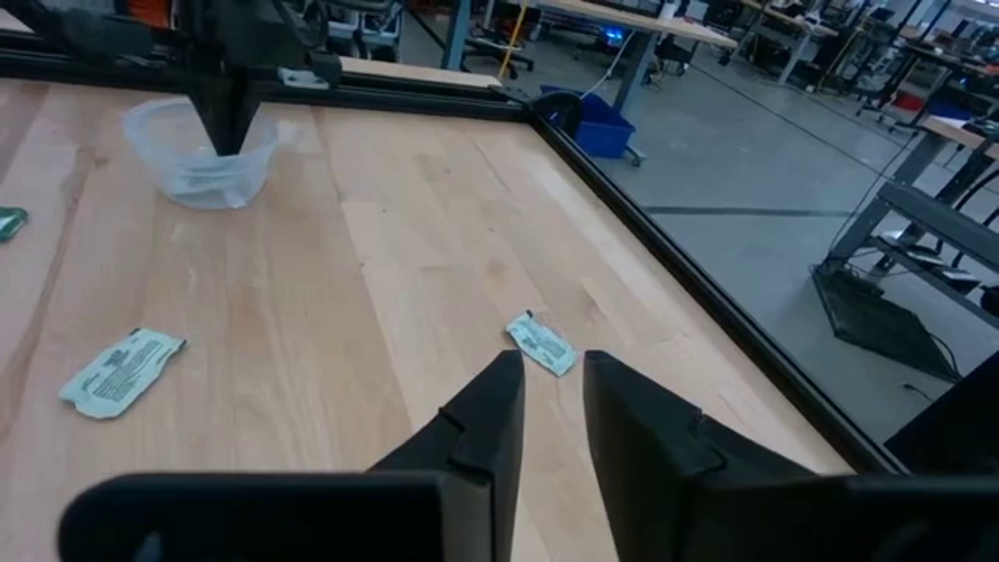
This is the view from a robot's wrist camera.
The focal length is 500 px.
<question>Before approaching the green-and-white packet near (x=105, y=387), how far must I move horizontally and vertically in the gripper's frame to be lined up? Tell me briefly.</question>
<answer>Shift 218 millimeters to the left and 88 millimeters down.</answer>
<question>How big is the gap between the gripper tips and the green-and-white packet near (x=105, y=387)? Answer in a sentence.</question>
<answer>The green-and-white packet near (x=105, y=387) is located 268 millimeters from the end effector's fingertips.</answer>
